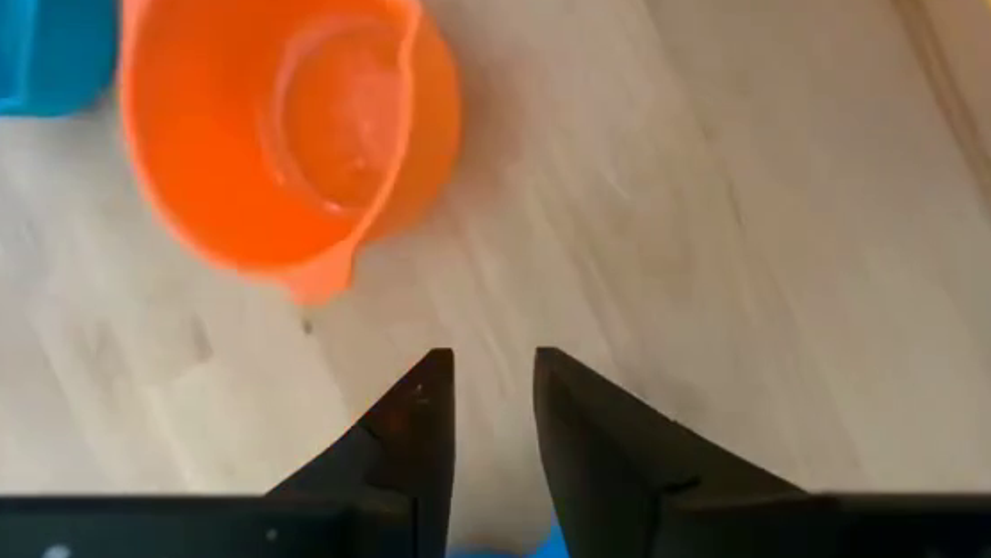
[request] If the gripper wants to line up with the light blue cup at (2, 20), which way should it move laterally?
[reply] left
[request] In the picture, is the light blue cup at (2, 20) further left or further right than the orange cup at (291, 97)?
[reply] left
